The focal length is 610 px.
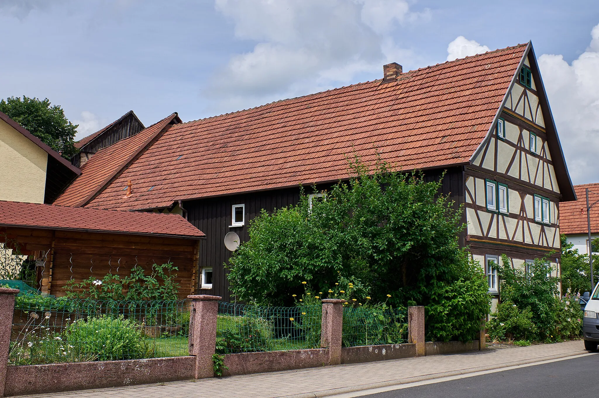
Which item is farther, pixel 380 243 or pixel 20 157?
pixel 20 157

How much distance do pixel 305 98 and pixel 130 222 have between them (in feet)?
44.2

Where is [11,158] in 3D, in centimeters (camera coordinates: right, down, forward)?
(-1070, -151, 2284)

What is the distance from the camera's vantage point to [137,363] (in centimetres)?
899

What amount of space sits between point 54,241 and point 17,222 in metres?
1.05

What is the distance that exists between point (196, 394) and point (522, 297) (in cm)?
1297

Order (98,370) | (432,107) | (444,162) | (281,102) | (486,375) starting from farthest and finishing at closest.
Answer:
(281,102), (432,107), (444,162), (486,375), (98,370)

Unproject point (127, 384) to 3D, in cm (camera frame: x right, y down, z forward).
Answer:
(-249, 268, 886)

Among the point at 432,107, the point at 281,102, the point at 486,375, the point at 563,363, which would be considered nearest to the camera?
the point at 486,375

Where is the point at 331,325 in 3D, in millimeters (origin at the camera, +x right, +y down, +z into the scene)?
(613, 2454, 11867)

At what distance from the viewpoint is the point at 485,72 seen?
21.5 metres

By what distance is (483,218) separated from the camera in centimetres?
1920

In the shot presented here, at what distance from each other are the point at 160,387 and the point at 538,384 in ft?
20.0

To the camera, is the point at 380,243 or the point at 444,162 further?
the point at 444,162

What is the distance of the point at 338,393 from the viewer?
9.15 metres

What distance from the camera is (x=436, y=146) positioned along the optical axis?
19.2m

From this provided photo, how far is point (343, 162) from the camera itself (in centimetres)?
2088

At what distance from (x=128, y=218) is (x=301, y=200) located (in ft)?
15.8

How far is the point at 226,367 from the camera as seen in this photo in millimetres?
10102

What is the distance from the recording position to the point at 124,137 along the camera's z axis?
41.6 metres

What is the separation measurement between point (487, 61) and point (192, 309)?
16250mm

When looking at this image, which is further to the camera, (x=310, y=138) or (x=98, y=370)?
(x=310, y=138)

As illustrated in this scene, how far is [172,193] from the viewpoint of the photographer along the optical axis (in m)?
24.7
